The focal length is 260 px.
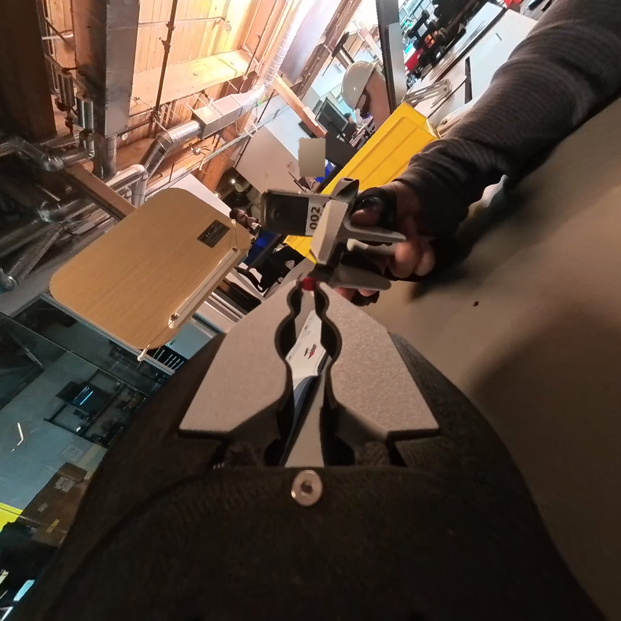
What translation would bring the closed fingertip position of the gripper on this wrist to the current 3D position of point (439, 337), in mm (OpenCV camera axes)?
(93, 35, 37)

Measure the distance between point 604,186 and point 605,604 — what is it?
21.2 centimetres

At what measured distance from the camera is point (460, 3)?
2.060 metres

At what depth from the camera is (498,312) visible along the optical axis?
0.541 ft

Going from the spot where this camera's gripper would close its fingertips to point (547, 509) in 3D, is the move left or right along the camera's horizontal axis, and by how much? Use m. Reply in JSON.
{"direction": "right", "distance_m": 0.087}

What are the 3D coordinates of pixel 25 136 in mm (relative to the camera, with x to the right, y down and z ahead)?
(-2575, -1568, 2350)

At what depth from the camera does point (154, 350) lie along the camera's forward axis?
466.7cm

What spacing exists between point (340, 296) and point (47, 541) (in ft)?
13.894

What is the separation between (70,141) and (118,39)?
1.098m

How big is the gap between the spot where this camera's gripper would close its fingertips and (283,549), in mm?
122

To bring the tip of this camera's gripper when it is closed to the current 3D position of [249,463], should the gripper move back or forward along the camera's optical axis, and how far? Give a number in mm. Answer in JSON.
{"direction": "back", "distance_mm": 95}

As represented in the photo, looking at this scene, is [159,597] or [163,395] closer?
[159,597]

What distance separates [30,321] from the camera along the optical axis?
3389mm

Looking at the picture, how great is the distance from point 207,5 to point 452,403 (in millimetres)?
5832

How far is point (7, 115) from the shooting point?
223.2 centimetres

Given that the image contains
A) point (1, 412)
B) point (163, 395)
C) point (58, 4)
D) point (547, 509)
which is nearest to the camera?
point (163, 395)

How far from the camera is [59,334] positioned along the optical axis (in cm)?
376.4

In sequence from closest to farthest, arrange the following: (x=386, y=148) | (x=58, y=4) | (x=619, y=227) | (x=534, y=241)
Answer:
(x=619, y=227)
(x=534, y=241)
(x=386, y=148)
(x=58, y=4)

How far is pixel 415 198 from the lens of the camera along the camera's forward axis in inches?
9.02

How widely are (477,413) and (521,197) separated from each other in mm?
235

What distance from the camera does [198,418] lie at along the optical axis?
0.218 feet

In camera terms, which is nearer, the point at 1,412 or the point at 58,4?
the point at 58,4

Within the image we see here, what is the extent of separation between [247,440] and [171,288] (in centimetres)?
52.9

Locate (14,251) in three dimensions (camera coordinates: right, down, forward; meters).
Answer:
(-3.173, -0.635, 2.789)

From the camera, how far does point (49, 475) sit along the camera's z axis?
3.675 meters

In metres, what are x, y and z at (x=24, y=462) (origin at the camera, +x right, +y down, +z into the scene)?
(-3.975, 2.117, 3.624)
